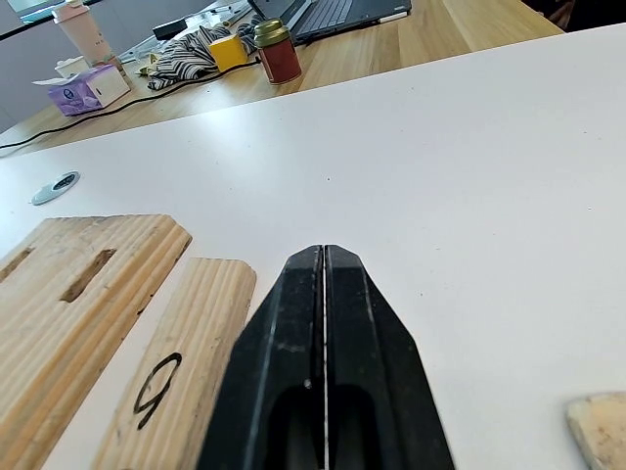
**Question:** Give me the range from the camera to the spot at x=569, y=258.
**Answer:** Estimated at 13 centimeters.

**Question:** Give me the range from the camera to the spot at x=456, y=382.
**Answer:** Estimated at 11 centimeters.

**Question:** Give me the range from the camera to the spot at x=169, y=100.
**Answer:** Estimated at 53 centimeters.

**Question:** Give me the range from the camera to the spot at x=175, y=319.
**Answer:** Estimated at 14 centimeters.

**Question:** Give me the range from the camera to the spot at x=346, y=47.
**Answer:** Estimated at 47 centimeters.

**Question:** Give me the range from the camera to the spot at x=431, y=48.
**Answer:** Estimated at 37 centimeters.

